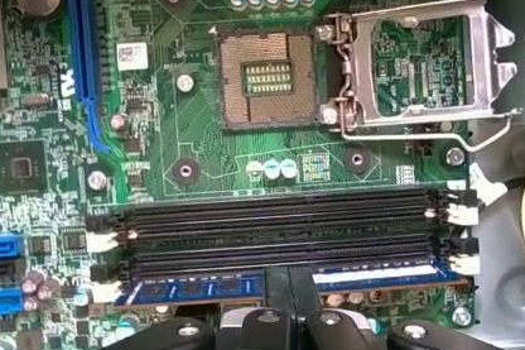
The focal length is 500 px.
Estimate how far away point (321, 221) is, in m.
0.21
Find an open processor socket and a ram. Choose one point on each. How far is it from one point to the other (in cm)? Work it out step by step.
Open processor socket: at (271, 76), depth ≈ 21.4 cm
Ram: at (201, 288), depth ≈ 20.0 cm
Offset across the image ≈ 9.2 cm
Depth offset = 21.4 - 20.0 = 1.4 cm
Distance = sqrt(offset across the image^2 + depth offset^2) = sqrt(9.2^2 + 1.4^2) = 9.3 cm
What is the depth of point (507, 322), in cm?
23.5
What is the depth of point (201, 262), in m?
0.21
